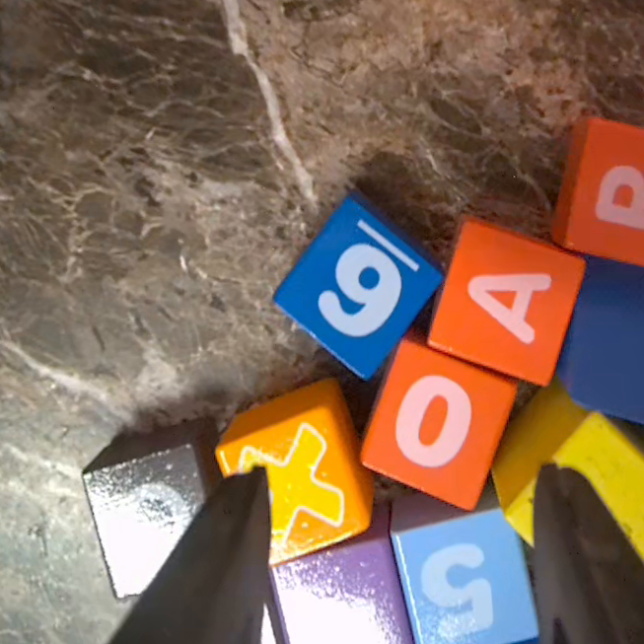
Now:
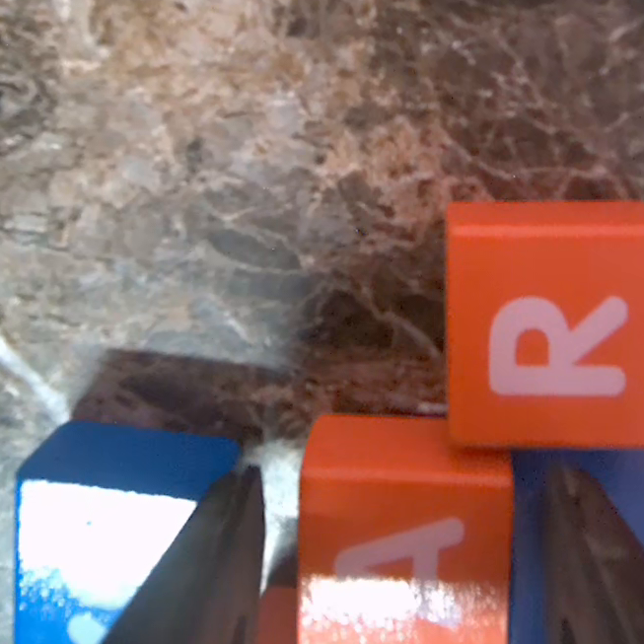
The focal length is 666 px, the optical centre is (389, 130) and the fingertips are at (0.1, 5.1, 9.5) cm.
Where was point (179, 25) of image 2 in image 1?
out of view
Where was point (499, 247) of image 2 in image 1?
[616, 132]
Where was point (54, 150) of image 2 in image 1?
[352, 25]
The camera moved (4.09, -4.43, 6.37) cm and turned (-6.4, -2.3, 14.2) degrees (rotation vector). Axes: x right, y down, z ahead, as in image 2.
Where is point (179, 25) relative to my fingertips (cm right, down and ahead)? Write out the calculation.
Match in image 1: out of view, so can't triangulate
Depth ≈ 10.0 cm
Right of the camera = (x − centre x) × depth / focal length = (179 − 389) × 10.0 / 666 = -3.2 cm
Down from the camera = (y − centre y) × depth / focal length = (25 − 130) × 10.0 / 666 = -1.6 cm
From the fingertips = (right, down, depth) − fingertips = (-3.2, -1.6, 10.0) − (0.1, 5.1, 9.5) = (-3.3, -6.7, 0.5) cm
Is that point where the fingertips would close? no
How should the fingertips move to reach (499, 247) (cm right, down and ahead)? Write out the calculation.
Match in image 1: (616, 132)
Lens distortion: small
Corrected for the turn = (616, 132) rotated by (6.4, 2.3, -14.2) degrees = (633, -3)
Disparity in y = -3 − 247 = -250 px
Pixels from centre = -3 − 130 = -133 px
Depth = (focal length × move down − pixels from centre × move ahead) / disparity = (666 × (-4.43) − (-133) × 6.37) / (-250) = (-2950.38 − (-847.21)) / (-250) = -2103.17 / (-250) = 8.4 cm
Right of the camera = (x − centre x) × depth / focal length = (499 − 389) × 8.4 / 666 = 1.4 cm
Down from the camera = (y − centre y) × depth / focal length = (247 − 130) × 8.4 / 666 = 1.5 cm
From the fingertips = (right, down, depth) − fingertips = (1.4, 1.5, 8.4) − (0.1, 5.1, 9.5) = (1.3, -3.6, -1.1) cm
Is that point where the fingertips would close? no
